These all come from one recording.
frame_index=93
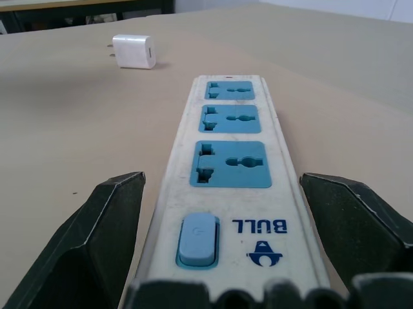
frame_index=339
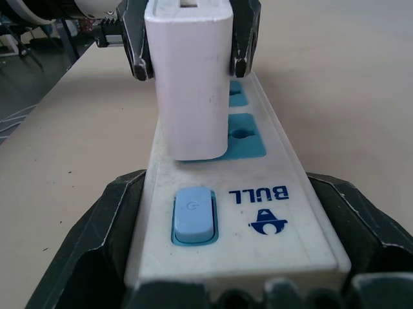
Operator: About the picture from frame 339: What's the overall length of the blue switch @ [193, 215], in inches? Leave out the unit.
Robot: 0.7
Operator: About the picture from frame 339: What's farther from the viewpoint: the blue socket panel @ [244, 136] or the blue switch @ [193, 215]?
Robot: blue socket panel
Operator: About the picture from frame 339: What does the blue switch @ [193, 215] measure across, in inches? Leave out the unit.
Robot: 0.5
